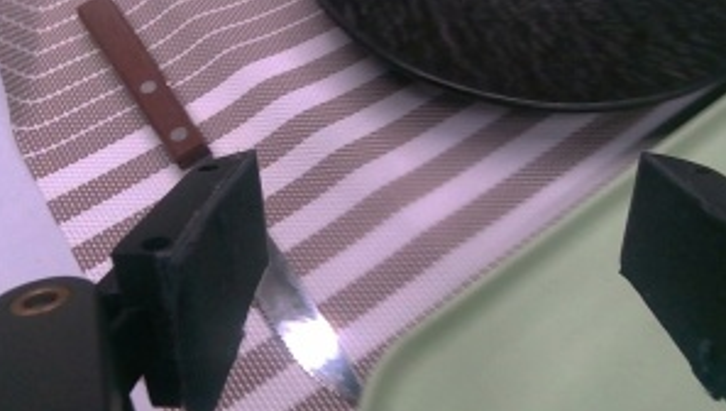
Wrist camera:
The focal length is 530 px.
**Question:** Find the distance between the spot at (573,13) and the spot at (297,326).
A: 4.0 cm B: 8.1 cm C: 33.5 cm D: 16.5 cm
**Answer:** D

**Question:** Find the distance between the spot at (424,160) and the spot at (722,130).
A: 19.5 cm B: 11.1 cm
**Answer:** B

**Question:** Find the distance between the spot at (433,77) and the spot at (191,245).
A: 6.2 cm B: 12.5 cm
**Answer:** B

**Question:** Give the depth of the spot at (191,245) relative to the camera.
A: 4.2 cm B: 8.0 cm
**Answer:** B

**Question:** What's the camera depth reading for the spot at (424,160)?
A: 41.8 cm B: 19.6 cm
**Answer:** B

